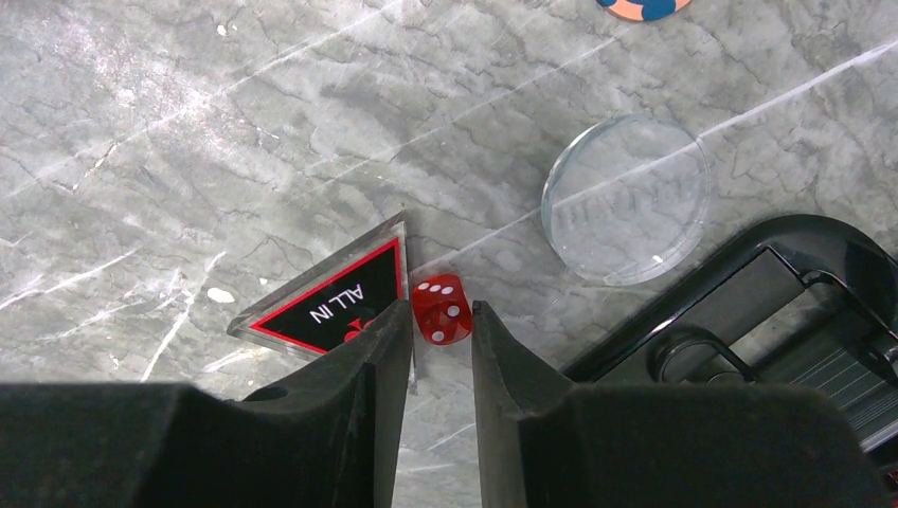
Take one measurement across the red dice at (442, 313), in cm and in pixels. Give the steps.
Real size ≈ 2.4 cm
Opposite edges: (430, 278), (453, 342)
Size in the image = √((453 - 430)² + (342 - 278)²) = 68 px
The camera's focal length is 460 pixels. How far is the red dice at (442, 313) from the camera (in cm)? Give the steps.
Distance = focal length · real size / size in the image = 460 · 2.4 / 68 = 16.2 cm
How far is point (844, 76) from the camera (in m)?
0.147
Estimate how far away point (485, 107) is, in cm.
13.8
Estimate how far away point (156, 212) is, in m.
0.139
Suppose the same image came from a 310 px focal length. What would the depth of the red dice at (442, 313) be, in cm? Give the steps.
Distance = focal length · real size / size in the image = 310 · 2.4 / 68 = 10.9 cm
